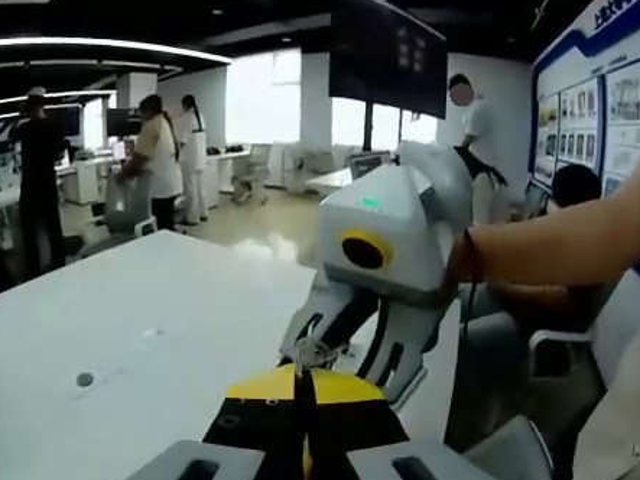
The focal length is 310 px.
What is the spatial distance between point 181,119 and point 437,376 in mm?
3604

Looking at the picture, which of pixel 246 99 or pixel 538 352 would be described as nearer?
pixel 538 352

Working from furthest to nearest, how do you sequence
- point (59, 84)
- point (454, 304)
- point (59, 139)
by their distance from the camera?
point (59, 84), point (59, 139), point (454, 304)

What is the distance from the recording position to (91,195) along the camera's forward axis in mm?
4427

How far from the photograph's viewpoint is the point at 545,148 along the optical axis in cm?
286.1

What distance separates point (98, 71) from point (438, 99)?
6.51 meters

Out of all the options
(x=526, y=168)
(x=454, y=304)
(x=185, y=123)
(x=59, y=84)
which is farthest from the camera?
(x=59, y=84)

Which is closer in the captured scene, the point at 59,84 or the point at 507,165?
the point at 507,165

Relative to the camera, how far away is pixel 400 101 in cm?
89.7

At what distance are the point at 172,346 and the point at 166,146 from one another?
1954 mm

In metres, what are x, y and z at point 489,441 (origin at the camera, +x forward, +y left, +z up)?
(0.282, -0.219, -0.259)

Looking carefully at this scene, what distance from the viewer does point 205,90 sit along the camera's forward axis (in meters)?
5.39

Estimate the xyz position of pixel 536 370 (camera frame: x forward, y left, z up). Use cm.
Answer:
(75.2, -71.9, -43.8)

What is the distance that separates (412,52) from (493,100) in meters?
3.72

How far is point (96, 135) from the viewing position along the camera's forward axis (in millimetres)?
4927

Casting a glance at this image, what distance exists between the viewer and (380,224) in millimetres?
145

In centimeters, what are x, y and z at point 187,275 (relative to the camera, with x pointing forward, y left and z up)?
(87.1, 40.5, -11.2)

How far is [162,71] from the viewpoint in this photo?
5.22m

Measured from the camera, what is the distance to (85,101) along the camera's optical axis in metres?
4.70

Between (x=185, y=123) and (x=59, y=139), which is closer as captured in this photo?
(x=59, y=139)

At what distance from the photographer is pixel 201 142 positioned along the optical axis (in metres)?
3.33

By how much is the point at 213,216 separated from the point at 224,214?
0.17 metres

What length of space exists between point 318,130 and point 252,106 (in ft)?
4.63
